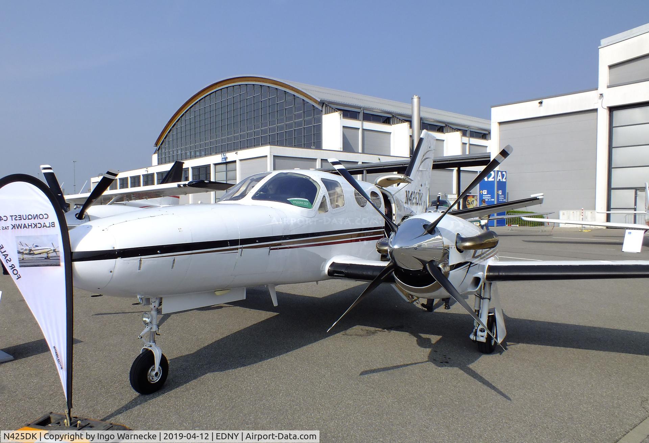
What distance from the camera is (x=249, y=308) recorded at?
25.6 ft

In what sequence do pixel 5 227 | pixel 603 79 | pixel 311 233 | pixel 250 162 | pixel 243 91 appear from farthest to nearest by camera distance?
pixel 243 91
pixel 250 162
pixel 603 79
pixel 311 233
pixel 5 227

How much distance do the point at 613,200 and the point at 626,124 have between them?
4.92 m

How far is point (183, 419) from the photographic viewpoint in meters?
3.66

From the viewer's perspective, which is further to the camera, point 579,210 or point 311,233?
point 579,210

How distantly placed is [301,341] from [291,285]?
4.07m

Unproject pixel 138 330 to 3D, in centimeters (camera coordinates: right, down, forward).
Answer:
(-286, 167, 636)

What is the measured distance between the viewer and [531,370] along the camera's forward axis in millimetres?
4781

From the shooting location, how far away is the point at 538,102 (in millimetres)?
30906

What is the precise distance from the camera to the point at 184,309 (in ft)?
14.8

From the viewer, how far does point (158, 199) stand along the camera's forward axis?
2050 cm

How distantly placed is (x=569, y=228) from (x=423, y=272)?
2959 cm

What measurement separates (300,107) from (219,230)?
3955cm

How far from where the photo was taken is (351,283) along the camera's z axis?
32.8ft

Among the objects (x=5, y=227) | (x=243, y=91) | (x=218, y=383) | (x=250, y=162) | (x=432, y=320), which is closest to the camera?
(x=5, y=227)

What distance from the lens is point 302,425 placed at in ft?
11.7

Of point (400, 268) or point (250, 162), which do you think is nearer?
point (400, 268)

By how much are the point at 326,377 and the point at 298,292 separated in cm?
461

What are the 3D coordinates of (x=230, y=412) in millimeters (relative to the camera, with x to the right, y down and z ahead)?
(-861, 1741, 3783)

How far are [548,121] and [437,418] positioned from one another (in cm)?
3263

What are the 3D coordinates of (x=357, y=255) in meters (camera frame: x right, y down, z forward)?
(0.53, 0.55, 6.61)

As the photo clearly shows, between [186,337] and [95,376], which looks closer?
[95,376]

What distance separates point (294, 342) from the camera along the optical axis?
5.73 metres
